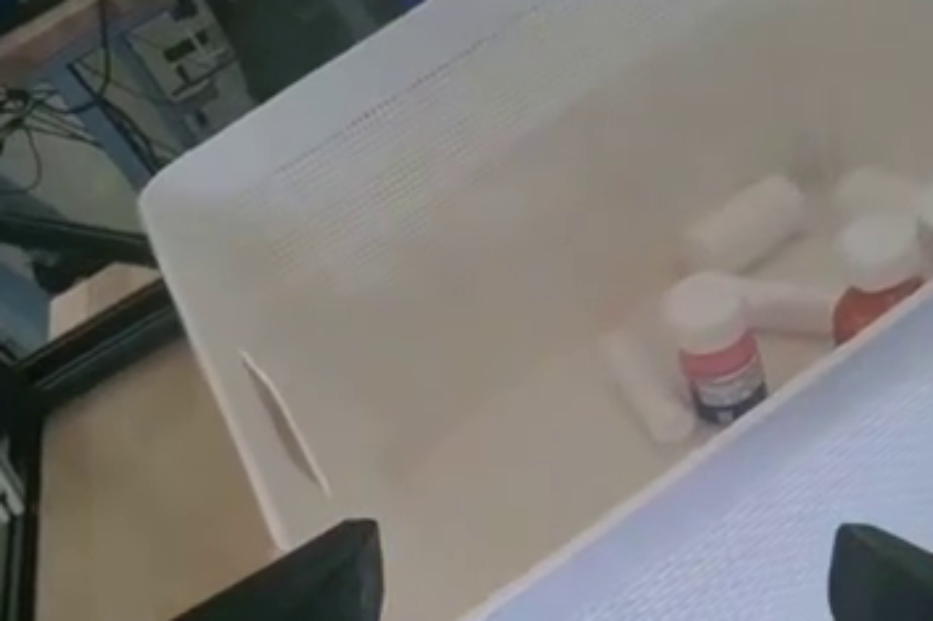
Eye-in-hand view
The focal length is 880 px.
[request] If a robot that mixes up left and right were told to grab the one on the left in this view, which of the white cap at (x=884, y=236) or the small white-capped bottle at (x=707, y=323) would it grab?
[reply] the white cap
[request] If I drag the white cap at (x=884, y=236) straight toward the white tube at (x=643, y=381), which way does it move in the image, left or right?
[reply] left
